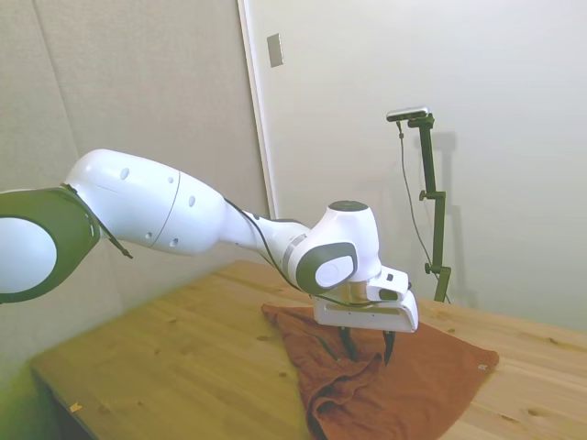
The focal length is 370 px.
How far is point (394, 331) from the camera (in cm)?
68.3
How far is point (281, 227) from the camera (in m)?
0.66
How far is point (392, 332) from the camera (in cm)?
68.7
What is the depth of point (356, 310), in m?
0.69
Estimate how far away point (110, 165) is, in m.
0.42
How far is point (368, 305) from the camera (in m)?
0.66
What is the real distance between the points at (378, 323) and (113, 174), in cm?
51.0
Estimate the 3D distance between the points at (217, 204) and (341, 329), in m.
0.40
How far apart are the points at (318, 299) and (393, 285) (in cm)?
15.1
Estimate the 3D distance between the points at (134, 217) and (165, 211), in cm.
3.5
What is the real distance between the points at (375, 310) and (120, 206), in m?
0.47
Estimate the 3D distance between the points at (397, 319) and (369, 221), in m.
0.20
